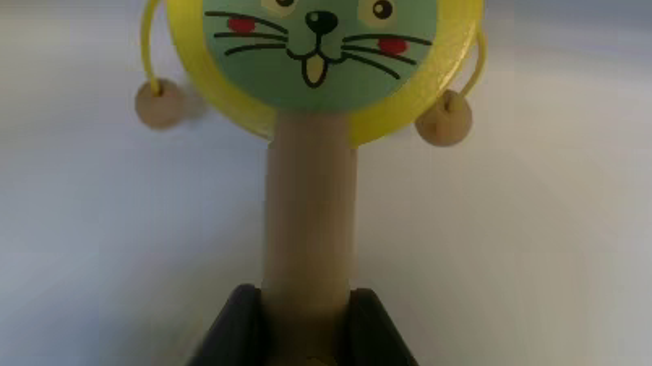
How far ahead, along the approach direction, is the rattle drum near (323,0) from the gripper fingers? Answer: Around 2.4 centimetres to go.
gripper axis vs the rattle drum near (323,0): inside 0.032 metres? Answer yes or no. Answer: No.
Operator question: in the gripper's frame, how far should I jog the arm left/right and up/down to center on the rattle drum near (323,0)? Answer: Shift 0.3 centimetres to the right and 5.0 centimetres up.
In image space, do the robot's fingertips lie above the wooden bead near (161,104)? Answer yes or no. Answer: No.
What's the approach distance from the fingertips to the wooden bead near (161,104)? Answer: Still 5.7 centimetres.
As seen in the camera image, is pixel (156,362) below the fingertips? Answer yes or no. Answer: Yes.
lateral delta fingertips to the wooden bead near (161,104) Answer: My estimate is 4.0 centimetres to the left.
